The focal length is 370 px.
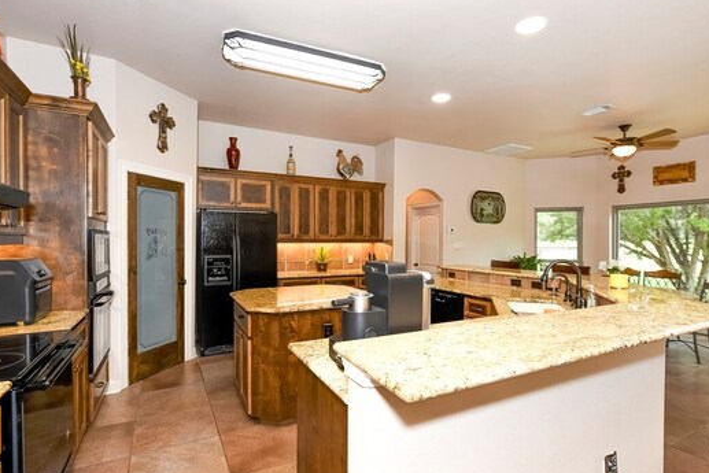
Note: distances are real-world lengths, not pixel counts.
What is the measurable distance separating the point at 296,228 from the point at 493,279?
266cm

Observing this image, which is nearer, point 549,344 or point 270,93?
point 549,344

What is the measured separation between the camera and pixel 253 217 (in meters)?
4.45

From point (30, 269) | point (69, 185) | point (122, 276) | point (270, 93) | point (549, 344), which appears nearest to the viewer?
point (549, 344)

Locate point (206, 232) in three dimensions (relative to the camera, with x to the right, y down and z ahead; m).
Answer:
(-1.67, -0.04, 4.18)

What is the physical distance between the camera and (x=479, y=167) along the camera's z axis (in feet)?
20.7

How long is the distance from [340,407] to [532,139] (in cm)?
539

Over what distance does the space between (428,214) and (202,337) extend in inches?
158

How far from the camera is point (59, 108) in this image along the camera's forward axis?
2542mm

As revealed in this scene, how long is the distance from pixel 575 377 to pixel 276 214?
12.6 feet

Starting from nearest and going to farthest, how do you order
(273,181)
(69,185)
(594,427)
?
(594,427), (69,185), (273,181)

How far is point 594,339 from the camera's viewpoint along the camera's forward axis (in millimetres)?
1143

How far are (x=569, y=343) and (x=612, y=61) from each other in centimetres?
305

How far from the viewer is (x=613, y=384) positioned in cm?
147

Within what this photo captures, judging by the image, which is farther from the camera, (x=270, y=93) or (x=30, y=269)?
(x=270, y=93)

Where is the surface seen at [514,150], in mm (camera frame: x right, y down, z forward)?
(2645, -1407, 6039)

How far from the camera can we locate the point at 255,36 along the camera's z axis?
2.64m

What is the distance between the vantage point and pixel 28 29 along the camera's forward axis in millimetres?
2876

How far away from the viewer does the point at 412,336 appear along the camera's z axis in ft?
3.85

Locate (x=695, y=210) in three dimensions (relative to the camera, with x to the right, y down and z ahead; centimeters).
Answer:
(509, -38, 536)

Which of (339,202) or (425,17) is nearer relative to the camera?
(425,17)

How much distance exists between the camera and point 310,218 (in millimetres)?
5243

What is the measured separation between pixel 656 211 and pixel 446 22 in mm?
5399
